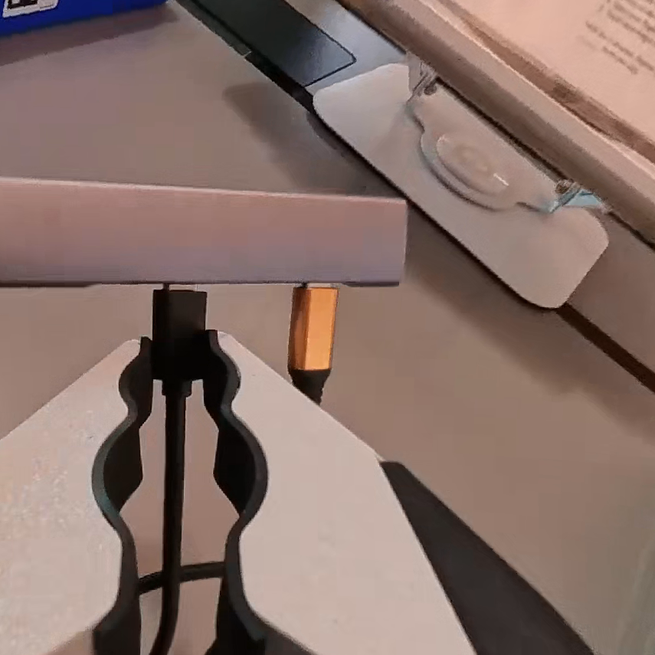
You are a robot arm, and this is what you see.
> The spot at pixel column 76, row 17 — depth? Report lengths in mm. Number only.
391
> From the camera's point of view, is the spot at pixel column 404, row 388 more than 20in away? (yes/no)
no
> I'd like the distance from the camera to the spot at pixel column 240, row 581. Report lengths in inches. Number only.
2.8
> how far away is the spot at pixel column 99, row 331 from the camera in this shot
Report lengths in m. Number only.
0.260
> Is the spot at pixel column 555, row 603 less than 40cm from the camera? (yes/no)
yes
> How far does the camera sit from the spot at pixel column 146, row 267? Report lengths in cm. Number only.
12.7
